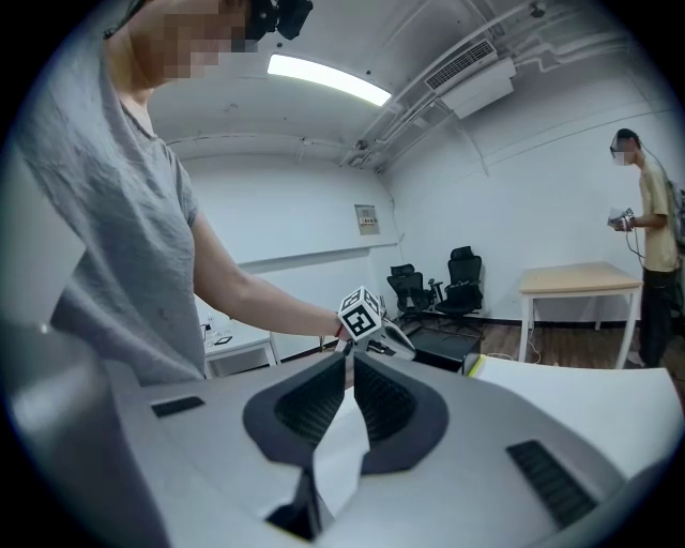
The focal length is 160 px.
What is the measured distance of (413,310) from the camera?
214.2 centimetres

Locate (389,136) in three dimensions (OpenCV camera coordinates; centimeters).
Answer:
(62.5, -202.2, 196.0)

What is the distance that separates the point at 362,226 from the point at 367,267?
2.213 ft

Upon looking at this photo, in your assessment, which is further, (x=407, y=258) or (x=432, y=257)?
(x=407, y=258)

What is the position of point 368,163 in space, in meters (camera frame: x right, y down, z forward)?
(0.394, -1.991, 2.628)

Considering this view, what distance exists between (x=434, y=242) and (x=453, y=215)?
508 millimetres

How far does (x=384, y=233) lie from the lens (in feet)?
9.20

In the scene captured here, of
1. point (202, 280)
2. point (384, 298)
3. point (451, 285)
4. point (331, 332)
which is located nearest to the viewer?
point (202, 280)

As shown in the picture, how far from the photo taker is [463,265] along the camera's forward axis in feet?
6.05

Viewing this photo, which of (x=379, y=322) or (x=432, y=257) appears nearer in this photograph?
(x=379, y=322)

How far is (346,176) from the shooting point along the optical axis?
8.263 feet

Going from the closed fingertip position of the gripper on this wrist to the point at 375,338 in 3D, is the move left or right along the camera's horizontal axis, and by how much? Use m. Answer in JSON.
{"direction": "right", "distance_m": 0.062}

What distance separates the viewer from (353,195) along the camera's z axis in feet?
8.39

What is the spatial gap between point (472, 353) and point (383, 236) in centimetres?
257.8

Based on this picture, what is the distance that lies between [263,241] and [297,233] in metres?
0.44

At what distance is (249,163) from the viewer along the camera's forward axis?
1.79m

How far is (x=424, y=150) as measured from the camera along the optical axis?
2053 millimetres

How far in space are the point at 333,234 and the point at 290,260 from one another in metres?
0.72

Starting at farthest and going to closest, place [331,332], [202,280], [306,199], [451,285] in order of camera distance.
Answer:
[306,199] → [451,285] → [331,332] → [202,280]

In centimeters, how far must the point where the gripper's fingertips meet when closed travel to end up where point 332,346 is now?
242.3

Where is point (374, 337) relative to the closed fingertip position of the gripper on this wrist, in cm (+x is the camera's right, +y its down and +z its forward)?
(5.9, 7.6, 19.4)

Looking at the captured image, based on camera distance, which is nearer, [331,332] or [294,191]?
[331,332]

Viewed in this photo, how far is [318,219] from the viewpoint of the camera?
222.5 centimetres

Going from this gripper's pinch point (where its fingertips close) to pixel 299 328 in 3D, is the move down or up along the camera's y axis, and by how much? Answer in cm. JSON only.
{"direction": "down", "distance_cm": 5.8}

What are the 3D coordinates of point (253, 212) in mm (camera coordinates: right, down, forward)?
(-1190, -749, 1809)

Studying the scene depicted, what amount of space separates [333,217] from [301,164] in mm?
986

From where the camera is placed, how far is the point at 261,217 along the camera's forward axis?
1858 millimetres
